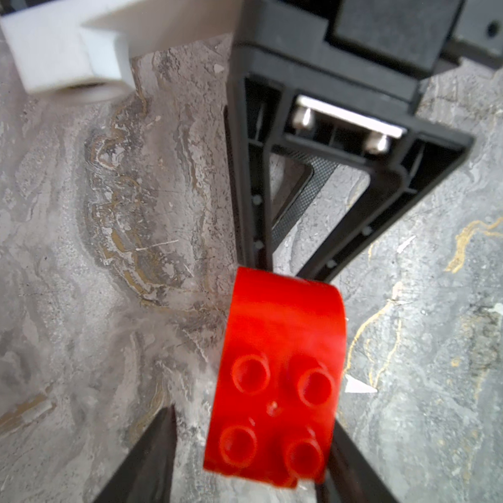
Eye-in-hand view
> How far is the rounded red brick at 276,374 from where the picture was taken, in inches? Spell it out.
three inches
